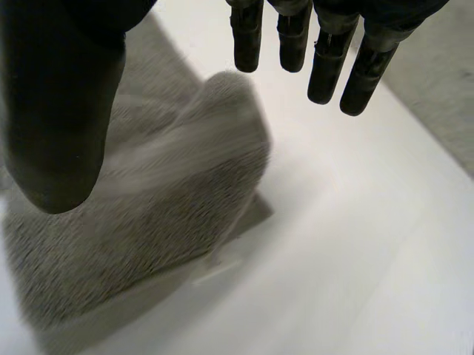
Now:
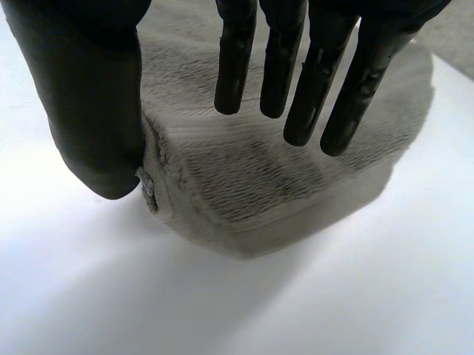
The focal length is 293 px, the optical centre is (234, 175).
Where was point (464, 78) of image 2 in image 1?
[380, 85]
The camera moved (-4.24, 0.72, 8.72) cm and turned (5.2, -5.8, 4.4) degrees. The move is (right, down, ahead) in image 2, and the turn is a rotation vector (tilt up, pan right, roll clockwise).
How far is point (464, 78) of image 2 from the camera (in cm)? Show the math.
Same point in image 1: (380, 85)
Lens distortion: small
Corrected for the turn = (380, 85) rotated by (-5.2, 5.8, -4.4) degrees = (408, 97)
Disparity in x = 408 − 464 = -56 px
Pixels from centre = 408 − 234 = 174 px
Depth = (focal length × move right − pixels from centre × move ahead) / disparity = (293 × (-4.24) − 174 × 8.72) / (-56) = (-1242.32 − 1517.28) / (-56) = -2759.6 / (-56) = 49.3 cm
